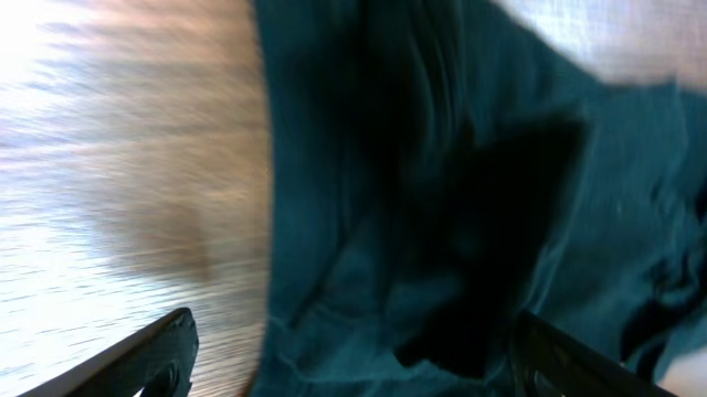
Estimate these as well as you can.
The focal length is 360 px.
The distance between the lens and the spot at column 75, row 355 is ten centimetres.
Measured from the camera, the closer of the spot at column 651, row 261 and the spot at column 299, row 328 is the spot at column 299, row 328.
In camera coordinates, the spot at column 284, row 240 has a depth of eleven centimetres.
